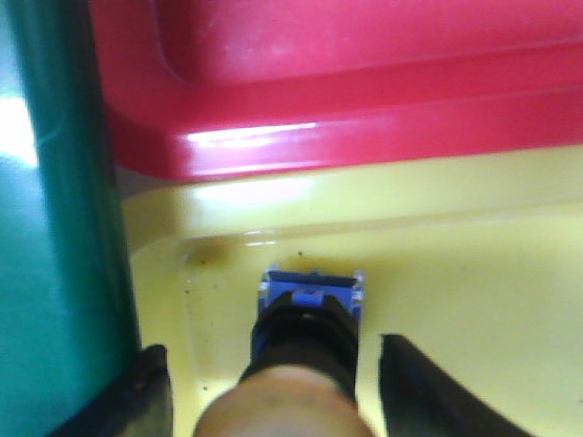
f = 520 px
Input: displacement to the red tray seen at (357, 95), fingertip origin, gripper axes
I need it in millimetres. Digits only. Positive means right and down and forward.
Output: [+20, -58, +46]
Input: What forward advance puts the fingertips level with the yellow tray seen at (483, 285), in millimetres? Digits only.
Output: 53
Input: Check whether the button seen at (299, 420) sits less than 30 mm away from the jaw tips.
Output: yes
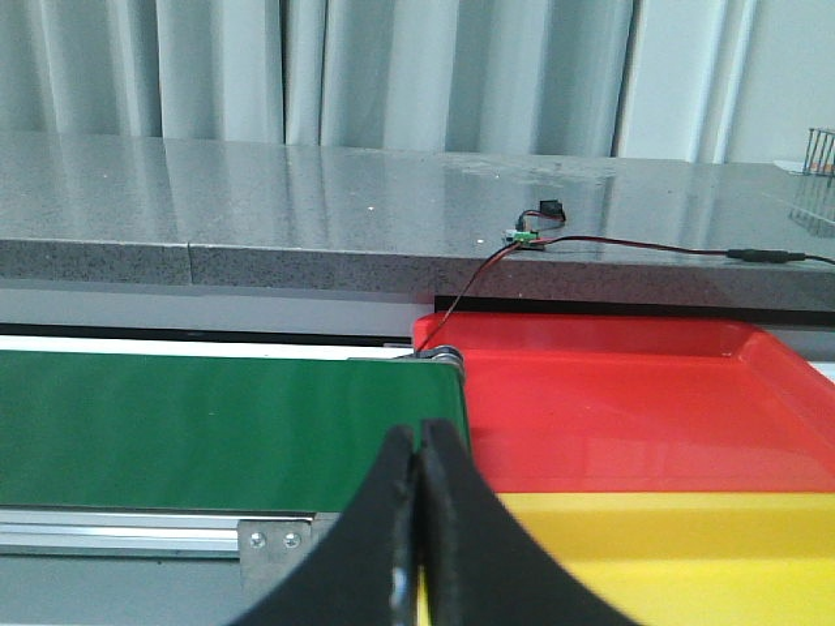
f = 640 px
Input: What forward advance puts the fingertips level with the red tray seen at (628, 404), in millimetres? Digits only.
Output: 362
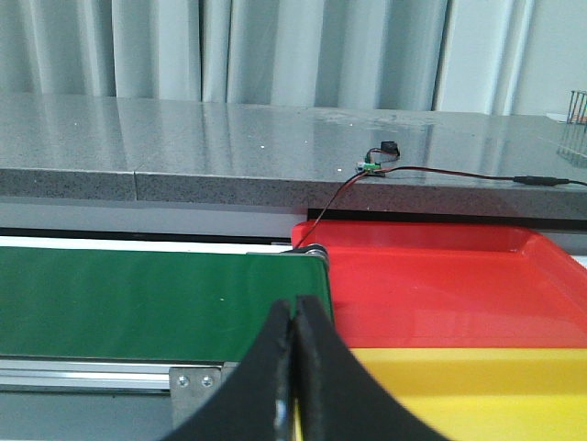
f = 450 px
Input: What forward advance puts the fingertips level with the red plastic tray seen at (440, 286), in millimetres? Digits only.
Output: 359
